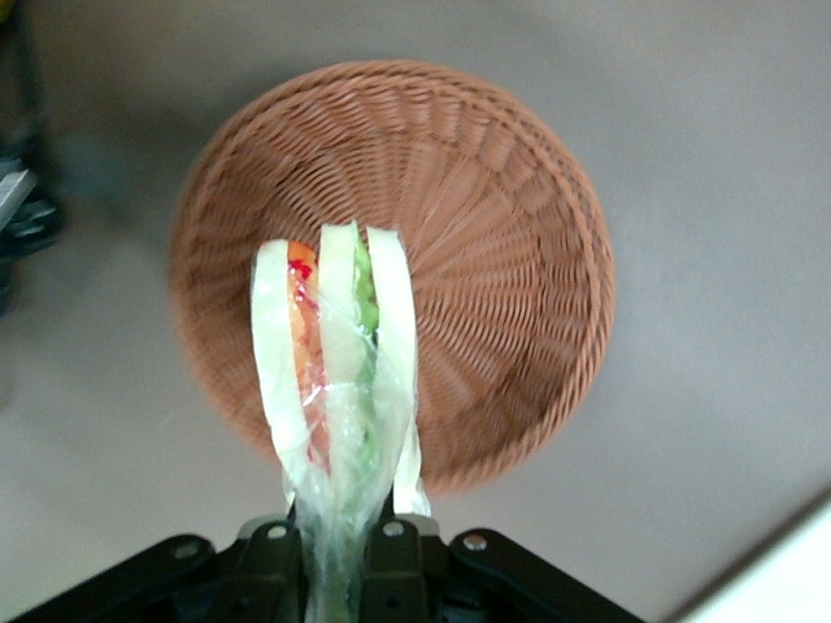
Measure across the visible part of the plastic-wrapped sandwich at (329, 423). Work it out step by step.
Actual size ≈ 3.8 cm
Endpoints: (272, 430), (415, 415)
Size in pixels = √((415 − 272)² + (430 − 415)²) = 144 px
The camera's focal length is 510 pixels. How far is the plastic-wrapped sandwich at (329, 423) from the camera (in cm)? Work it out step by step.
Depth = focal length × actual size ÷ size in pixels = 510 × 3.8 ÷ 144 = 13.5 cm
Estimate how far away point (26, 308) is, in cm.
40.5
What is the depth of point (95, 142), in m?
0.365
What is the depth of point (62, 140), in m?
0.366
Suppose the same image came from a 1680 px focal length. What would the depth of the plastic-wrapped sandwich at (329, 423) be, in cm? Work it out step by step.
Depth = focal length × actual size ÷ size in pixels = 1680 × 3.8 ÷ 144 = 44.3 cm
